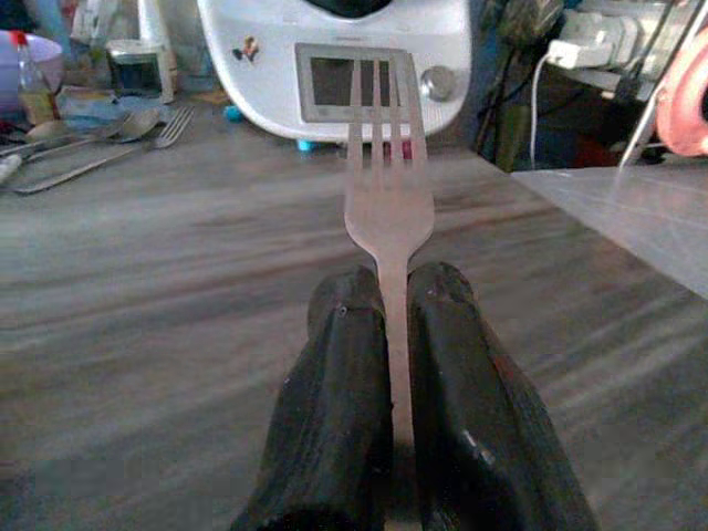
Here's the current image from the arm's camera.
**Question:** Which is closer to where the photo was taken from, the spot at (342, 45) or the spot at (121, 251)?
**Answer:** The spot at (121, 251) is nearer.

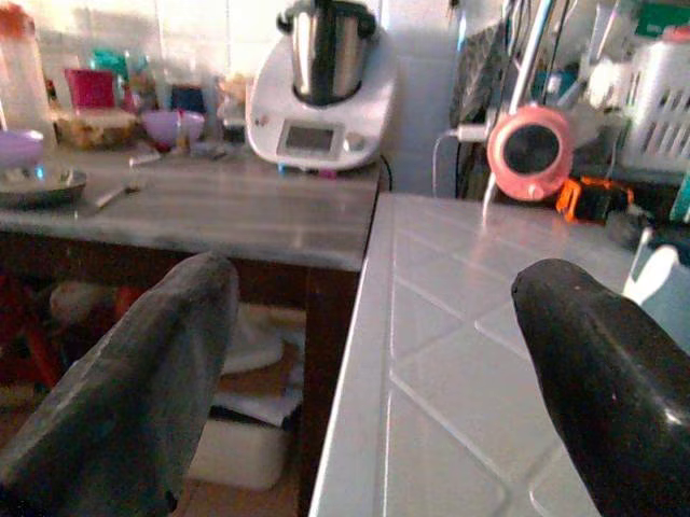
**Question:** Which is closer to where the photo was taken from, the spot at (464, 339) or the spot at (76, 99)?
**Answer:** The spot at (464, 339) is nearer.

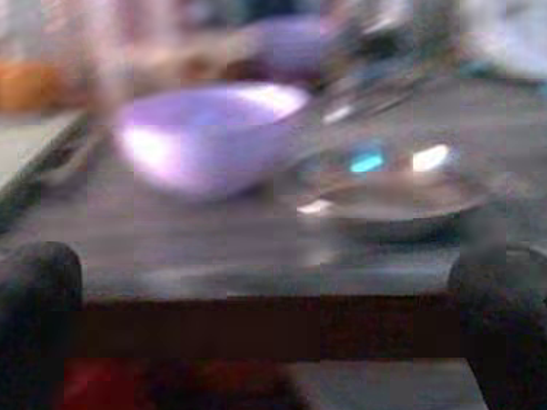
**Question:** Which is closer to where the photo was taken from, the spot at (208, 239) or the spot at (521, 407)?
**Answer:** The spot at (521, 407) is nearer.

